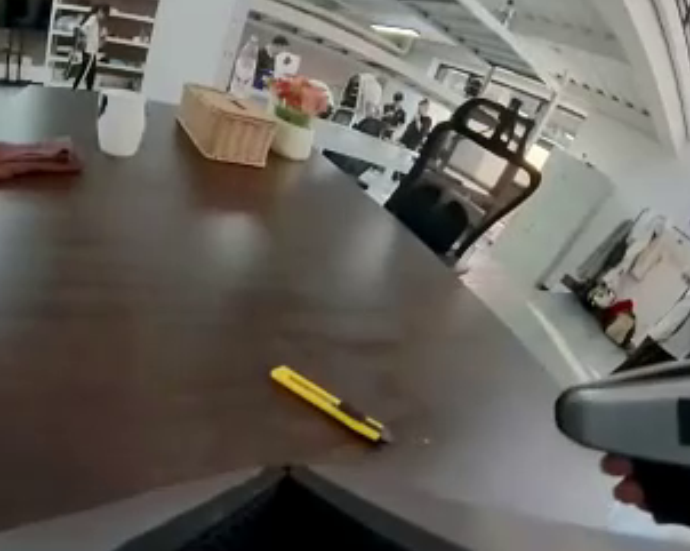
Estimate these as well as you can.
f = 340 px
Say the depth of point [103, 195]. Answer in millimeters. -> 346 millimeters.
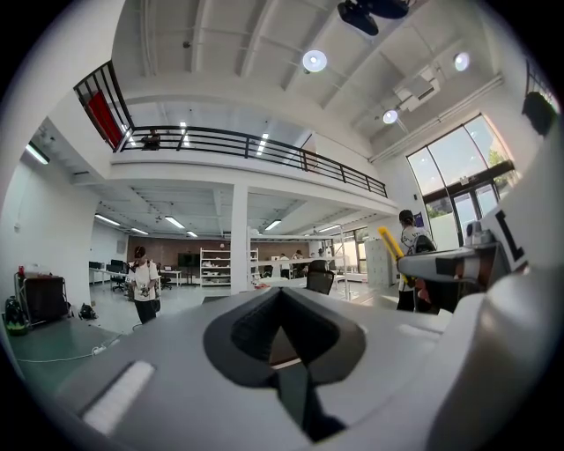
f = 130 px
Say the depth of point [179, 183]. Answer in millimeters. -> 1664 millimeters.
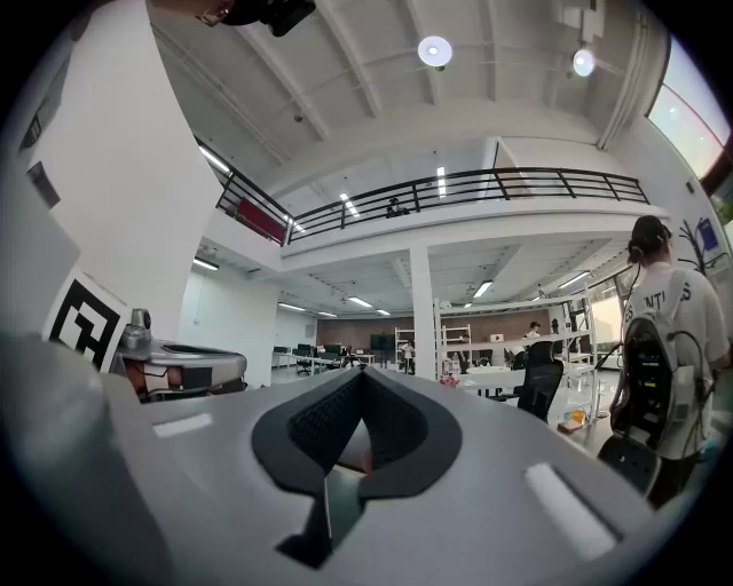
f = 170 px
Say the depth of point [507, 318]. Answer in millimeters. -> 4561 millimeters.
